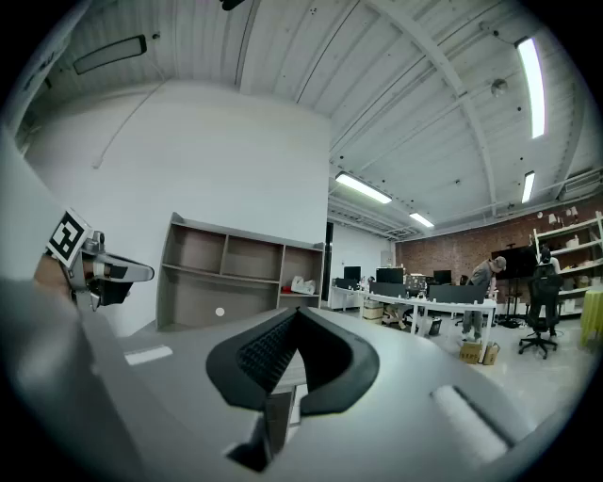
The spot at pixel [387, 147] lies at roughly 5.3 ft from the camera.
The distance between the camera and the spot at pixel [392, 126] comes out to 4.3 ft.
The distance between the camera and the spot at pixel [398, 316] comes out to 7.8 ft.
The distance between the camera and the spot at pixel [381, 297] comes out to 7.6 ft.
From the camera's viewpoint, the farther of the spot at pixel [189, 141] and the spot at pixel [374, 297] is the spot at pixel [374, 297].
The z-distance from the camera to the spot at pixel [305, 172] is 3.5 ft.
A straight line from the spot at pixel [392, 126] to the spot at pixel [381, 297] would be 8.9 ft long.
